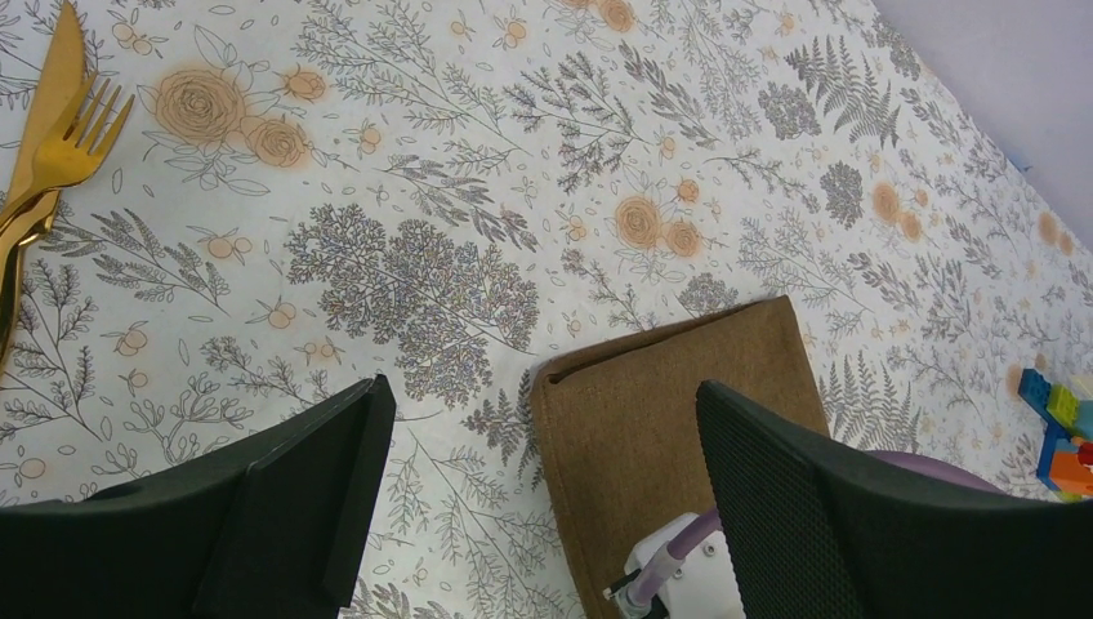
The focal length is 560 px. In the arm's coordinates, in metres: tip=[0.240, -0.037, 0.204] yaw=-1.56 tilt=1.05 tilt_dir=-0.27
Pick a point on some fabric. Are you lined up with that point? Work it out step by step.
Fabric: at (612, 392)
Where the gripper would land, going straight down: (403, 381)
Offset right in the picture ≈ 0.133 m
Offset up in the picture ≈ -0.007 m
Picture right, in the arm's axes = (cos(yaw), sin(yaw)) = (cos(-1.56), sin(-1.56)) = (0.011, -1.000)
Picture up, in the arm's axes = (-sin(yaw), cos(yaw)) = (1.000, 0.011)
Move = offset right × picture right + offset up × picture up = 0.133 × (0.011, -1.000) + (-0.007) × (1.000, 0.011) = (-0.006, -0.133) m
Target = tip + move = (0.240, -0.037) + (-0.006, -0.133) = (0.234, -0.170) m
Length of the move = √((-0.006)² + (-0.133)²) = 0.133 m
Lined up (within 0.02 m)? 0.133 ≥ 0.02, so no
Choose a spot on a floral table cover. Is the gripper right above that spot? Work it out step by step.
Floral table cover: at (423, 190)
Where the gripper would land, going straight down: (403, 381)
Offset right in the picture ≈ 0.009 m
Offset up in the picture ≈ 0.117 m
Picture right, in the arm's axes = (cos(yaw), sin(yaw)) = (cos(-1.56), sin(-1.56)) = (0.011, -1.000)
Picture up, in the arm's axes = (-sin(yaw), cos(yaw)) = (1.000, 0.011)
Move = offset right × picture right + offset up × picture up = 0.009 × (0.011, -1.000) + 0.117 × (1.000, 0.011) = (0.117, -0.008) m
Target = tip + move = (0.240, -0.037) + (0.117, -0.008) = (0.357, -0.045) m
Length of the move = √(0.117² + (-0.008)²) = 0.117 m
Lined up (within 0.02 m)? 0.117 ≥ 0.02, so no
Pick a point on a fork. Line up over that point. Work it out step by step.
Fork: at (70, 155)
Where the gripper would land, going straight down: (403, 381)
Offset right in the picture ≈ -0.163 m
Offset up in the picture ≈ 0.110 m
Picture right, in the arm's axes = (cos(yaw), sin(yaw)) = (cos(-1.56), sin(-1.56)) = (0.011, -1.000)
Picture up, in the arm's axes = (-sin(yaw), cos(yaw)) = (1.000, 0.011)
Move = offset right × picture right + offset up × picture up = -0.163 × (0.011, -1.000) + 0.110 × (1.000, 0.011) = (0.108, 0.164) m
Target = tip + move = (0.240, -0.037) + (0.108, 0.164) = (0.348, 0.127) m
Length of the move = √(0.108² + 0.164²) = 0.196 m
Lined up before the move (within 0.02 m)? 0.196 ≥ 0.02, so no
